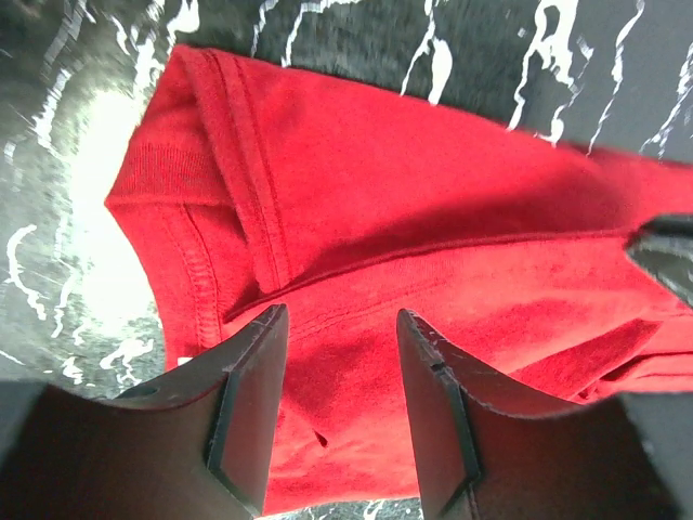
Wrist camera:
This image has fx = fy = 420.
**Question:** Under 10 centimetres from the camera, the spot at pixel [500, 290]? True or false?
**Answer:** False

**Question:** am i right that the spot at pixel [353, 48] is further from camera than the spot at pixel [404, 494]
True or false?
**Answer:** False

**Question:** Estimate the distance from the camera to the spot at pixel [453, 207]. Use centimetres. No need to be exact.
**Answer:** 19 centimetres

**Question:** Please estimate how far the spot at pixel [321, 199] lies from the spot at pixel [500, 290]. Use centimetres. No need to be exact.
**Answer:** 9 centimetres

